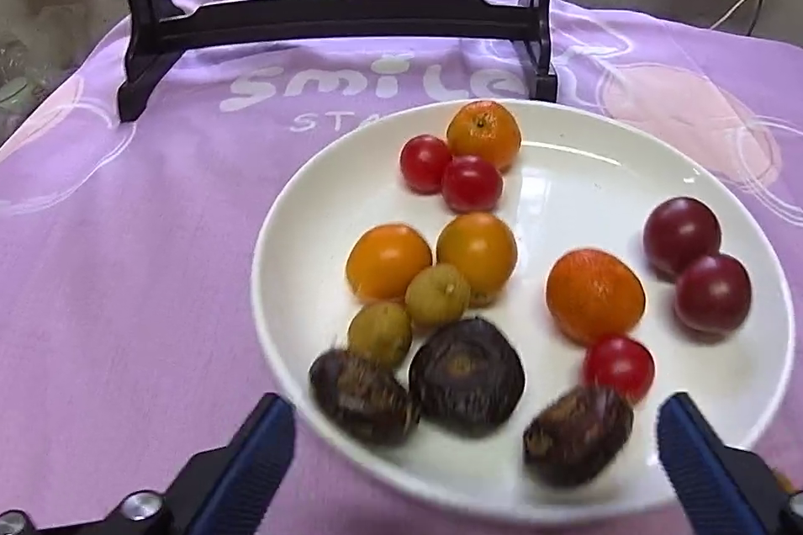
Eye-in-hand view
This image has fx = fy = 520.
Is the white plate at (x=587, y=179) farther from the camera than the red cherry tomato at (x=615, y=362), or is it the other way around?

The white plate.

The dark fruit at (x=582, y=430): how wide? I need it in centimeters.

3.9 centimeters.

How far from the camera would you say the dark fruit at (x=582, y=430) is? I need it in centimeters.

16.0 centimeters.

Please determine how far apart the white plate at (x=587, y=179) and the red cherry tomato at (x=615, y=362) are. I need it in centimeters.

14.9 centimeters.

